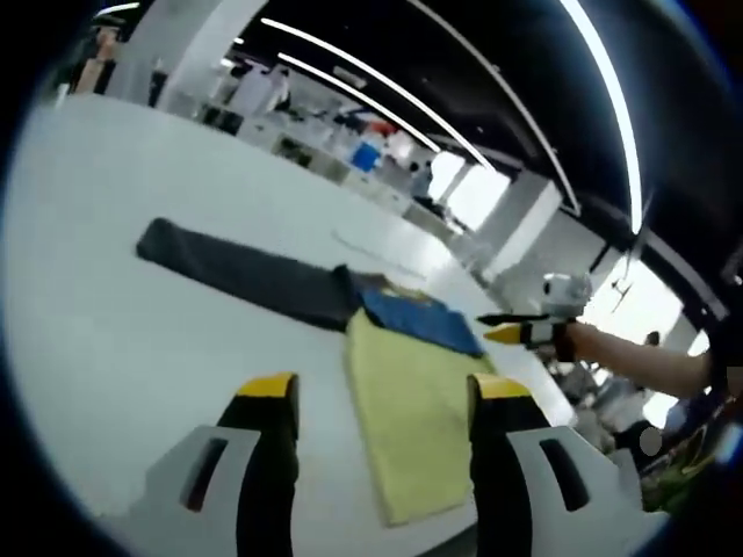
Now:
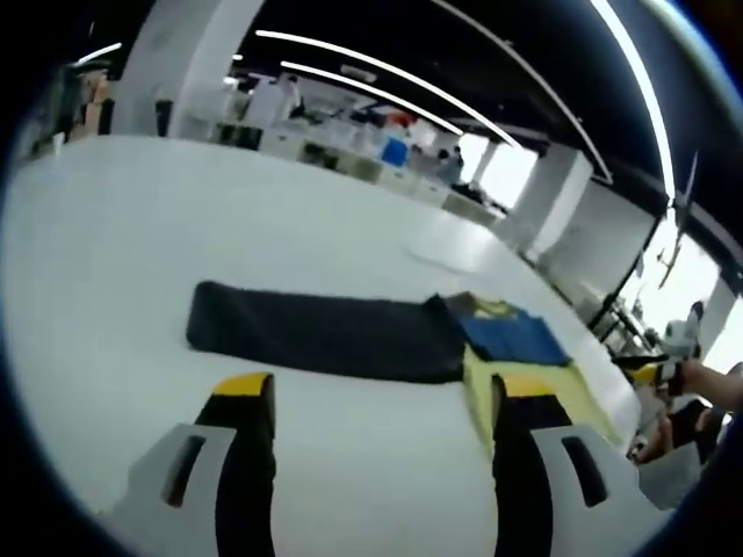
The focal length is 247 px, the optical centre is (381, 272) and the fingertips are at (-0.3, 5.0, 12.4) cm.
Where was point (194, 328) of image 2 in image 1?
[144, 244]
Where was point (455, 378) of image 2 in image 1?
[338, 328]
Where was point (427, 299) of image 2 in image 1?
[335, 268]
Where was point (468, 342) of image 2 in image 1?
[362, 307]
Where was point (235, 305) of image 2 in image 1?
[176, 237]
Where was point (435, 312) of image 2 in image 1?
[340, 280]
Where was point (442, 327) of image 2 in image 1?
[342, 291]
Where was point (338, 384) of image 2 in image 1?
[236, 304]
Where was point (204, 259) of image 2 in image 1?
[164, 204]
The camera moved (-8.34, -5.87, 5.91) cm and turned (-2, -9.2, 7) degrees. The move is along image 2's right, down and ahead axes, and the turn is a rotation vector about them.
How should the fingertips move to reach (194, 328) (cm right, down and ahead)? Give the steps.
In image 1: (144, 244)
Lens distortion: too large to triangulate
Depth ≈ 17.7 cm
Right of the camera ≈ -17.4 cm
Down from the camera ≈ 5.2 cm
From the fingertips = (right, down, depth) - fingertips = (-17.4, 5.2, 17.7) - (-0.3, 5.0, 12.4) = (-17.1, 0.2, 5.3) cm
Would the fingertips close on that exact spot? no
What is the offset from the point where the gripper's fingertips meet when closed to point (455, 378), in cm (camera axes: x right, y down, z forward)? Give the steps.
In image 1: (338, 328)
Lens distortion: too large to triangulate
Depth ≈ 26.2 cm
Right of the camera ≈ 8.8 cm
Down from the camera ≈ 12.5 cm
From the fingertips = (right, down, depth) - fingertips = (8.8, 12.5, 26.2) - (-0.3, 5.0, 12.4) = (9.1, 7.5, 13.8) cm
Would the fingertips close on that exact spot? no
